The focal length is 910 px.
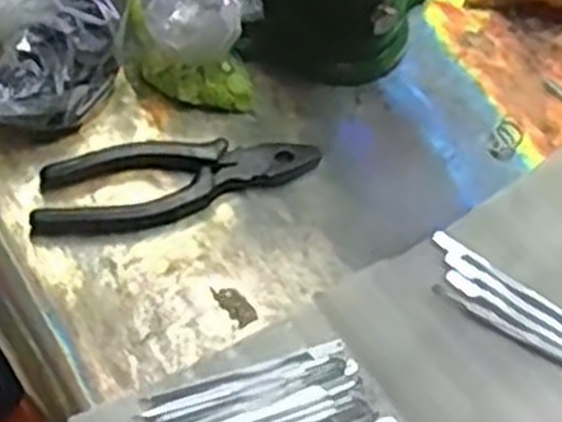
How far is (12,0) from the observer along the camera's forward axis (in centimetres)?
50.8

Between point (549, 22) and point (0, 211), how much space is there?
1.246 feet

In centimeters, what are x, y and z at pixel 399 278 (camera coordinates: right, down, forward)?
(6.3, 3.6, 49.7)

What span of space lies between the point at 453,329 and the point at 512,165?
0.128 m

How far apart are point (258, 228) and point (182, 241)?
1.72 inches

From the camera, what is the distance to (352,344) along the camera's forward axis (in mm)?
483

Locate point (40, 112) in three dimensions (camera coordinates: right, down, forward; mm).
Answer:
(-135, -55, 500)

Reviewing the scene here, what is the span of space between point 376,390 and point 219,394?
80 mm

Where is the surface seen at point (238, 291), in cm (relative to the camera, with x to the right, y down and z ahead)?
(-2.3, 4.4, 49.8)

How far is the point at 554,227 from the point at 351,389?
6.28 inches

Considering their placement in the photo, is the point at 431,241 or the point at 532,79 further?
the point at 532,79

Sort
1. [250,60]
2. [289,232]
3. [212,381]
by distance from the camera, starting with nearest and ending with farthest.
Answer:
[212,381]
[289,232]
[250,60]

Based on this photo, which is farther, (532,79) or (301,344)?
(532,79)

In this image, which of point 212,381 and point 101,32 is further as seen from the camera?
point 101,32

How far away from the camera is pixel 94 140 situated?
0.529 m

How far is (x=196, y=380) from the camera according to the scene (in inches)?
18.37

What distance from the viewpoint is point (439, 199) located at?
0.542 m

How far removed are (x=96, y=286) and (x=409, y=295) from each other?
0.168m

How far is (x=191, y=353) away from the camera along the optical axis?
0.477m

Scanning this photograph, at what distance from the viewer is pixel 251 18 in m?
0.539

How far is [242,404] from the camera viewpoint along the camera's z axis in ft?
1.494

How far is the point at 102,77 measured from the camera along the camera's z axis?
537mm

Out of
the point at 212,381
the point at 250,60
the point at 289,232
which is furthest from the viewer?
the point at 250,60
